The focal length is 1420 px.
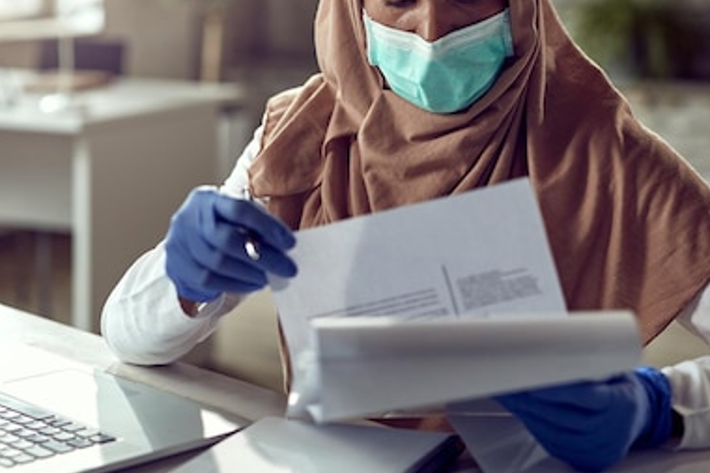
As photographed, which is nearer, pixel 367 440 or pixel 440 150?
pixel 367 440

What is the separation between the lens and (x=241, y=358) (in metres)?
4.08

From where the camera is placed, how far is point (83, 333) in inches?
60.3

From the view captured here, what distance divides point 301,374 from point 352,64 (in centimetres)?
45

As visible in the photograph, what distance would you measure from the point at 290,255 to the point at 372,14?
40 centimetres

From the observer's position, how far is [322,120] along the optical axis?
153cm

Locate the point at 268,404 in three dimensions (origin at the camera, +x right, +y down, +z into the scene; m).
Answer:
(-0.08, 0.16, 1.31)

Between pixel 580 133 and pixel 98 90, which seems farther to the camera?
pixel 98 90

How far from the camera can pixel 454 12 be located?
1.42 m

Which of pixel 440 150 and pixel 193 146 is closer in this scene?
pixel 440 150

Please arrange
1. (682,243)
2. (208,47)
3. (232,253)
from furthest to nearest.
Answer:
1. (208,47)
2. (682,243)
3. (232,253)

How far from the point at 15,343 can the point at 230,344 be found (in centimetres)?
277

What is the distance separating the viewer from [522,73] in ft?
4.80

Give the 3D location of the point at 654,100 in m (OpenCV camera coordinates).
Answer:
(1.19, -0.54, 5.67)

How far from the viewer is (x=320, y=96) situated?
154cm

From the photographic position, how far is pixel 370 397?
99 cm

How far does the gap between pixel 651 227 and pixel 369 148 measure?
0.97ft

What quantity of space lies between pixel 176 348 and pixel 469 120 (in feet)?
1.25

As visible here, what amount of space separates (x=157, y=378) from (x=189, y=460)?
260 millimetres

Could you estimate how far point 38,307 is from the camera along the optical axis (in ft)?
14.7

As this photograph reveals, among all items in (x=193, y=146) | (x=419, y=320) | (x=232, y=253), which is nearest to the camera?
(x=419, y=320)

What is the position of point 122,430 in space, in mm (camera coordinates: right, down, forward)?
(-201, 168, 1220)

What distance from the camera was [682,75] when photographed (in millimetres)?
5835
